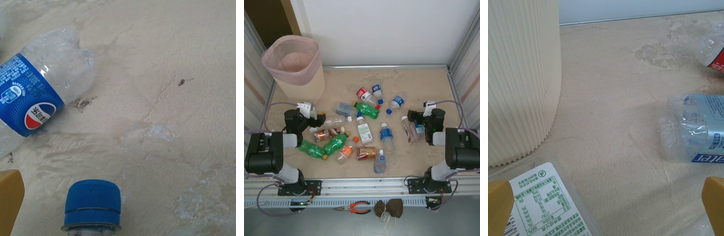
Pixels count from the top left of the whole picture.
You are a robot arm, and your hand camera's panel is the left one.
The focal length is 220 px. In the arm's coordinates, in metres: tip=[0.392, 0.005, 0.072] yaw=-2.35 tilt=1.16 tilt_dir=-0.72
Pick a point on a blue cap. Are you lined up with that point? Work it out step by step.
Blue cap: at (92, 203)
Where the gripper would land if lowered vertically: (143, 212)
Gap right in the picture ≈ -0.022 m
Gap up in the picture ≈ -0.003 m
Picture right, in the arm's axes = (cos(yaw), sin(yaw)) = (cos(-2.35), sin(-2.35)) = (-0.703, -0.711)
Picture up, in the arm's axes = (-sin(yaw), cos(yaw)) = (0.711, -0.703)
Move = gap right · picture right + gap up · picture up = -0.022 · (-0.703, -0.711) + (-0.003) · (0.711, -0.703) = (0.013, 0.018) m
Target = tip + move = (0.392, 0.005) + (0.013, 0.018) = (0.405, 0.023) m
Distance to move = √(0.013² + 0.018²) = 0.022 m
Lined up (within 0.02 m)? 0.022 ≥ 0.02, so no
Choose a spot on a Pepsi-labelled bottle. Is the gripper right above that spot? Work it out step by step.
Pepsi-labelled bottle: at (21, 101)
Where the gripper would land if lowered vertically: (143, 212)
Gap right in the picture ≈ -0.082 m
Gap up in the picture ≈ 0.065 m
Picture right, in the arm's axes = (cos(yaw), sin(yaw)) = (cos(-2.35), sin(-2.35)) = (-0.703, -0.711)
Picture up, in the arm's axes = (-sin(yaw), cos(yaw)) = (0.711, -0.703)
Move = gap right · picture right + gap up · picture up = -0.082 · (-0.703, -0.711) + 0.065 · (0.711, -0.703) = (0.104, 0.013) m
Target = tip + move = (0.392, 0.005) + (0.104, 0.013) = (0.496, 0.018) m
Distance to move = √(0.104² + 0.013²) = 0.105 m
Lined up (within 0.02 m)? 0.105 ≥ 0.02, so no
